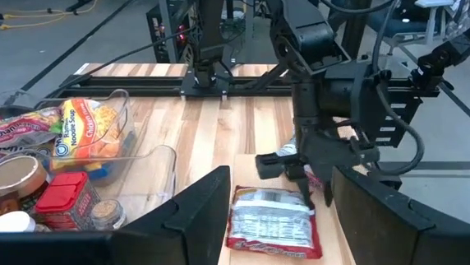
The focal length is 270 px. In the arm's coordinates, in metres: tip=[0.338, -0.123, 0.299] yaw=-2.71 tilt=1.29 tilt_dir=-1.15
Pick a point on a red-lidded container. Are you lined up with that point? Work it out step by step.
Red-lidded container: at (68, 199)
Where the gripper would land if lowered straight down: below the picture
Gap right in the picture ~ -0.268 m
Gap up in the picture ~ 0.157 m
Picture right, in the arm's axes = (cos(yaw), sin(yaw)) = (cos(-2.71), sin(-2.71)) = (-0.908, -0.418)
Picture up, in the arm's axes = (-sin(yaw), cos(yaw)) = (0.418, -0.908)
Move = gap right * picture right + gap up * picture up = -0.268 * (-0.908, -0.418) + 0.157 * (0.418, -0.908) = (0.309, -0.031) m
Goal = tip + move = (0.338, -0.123) + (0.309, -0.031) = (0.647, -0.154) m
Length of the move = sqrt(0.309**2 + (-0.031)**2) = 0.311 m
Lined up (within 0.02 m)? 0.311 >= 0.02, so no
